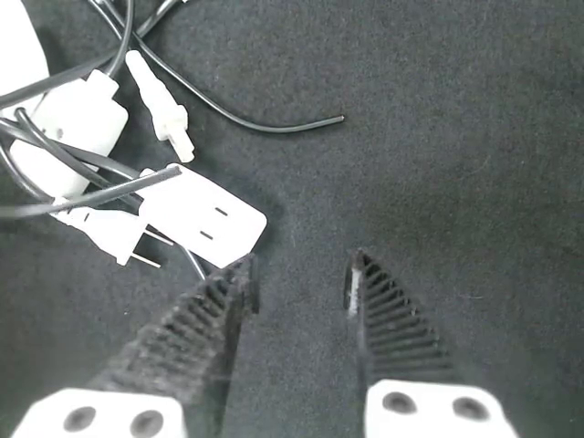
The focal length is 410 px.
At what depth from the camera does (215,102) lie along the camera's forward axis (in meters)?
0.194

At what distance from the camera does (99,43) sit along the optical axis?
190mm

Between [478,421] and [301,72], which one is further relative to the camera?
[301,72]

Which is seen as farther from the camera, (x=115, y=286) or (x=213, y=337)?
(x=115, y=286)

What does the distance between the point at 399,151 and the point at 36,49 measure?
0.166 meters

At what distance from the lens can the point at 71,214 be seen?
0.587ft

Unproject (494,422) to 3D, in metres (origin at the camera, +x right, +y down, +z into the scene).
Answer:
(0.036, 0.036, 0.072)

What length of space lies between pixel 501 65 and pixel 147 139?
16.9cm

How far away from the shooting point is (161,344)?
0.093 metres

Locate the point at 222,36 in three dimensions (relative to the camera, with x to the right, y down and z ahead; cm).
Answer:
(-3.0, -8.2, 19.2)

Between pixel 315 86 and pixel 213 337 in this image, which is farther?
pixel 315 86

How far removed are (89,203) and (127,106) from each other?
0.049 metres

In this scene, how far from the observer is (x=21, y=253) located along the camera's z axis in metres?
0.195

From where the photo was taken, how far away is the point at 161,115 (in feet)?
0.574

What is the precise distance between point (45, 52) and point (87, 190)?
66 millimetres

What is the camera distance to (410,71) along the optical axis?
0.638 ft

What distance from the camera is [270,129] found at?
194mm
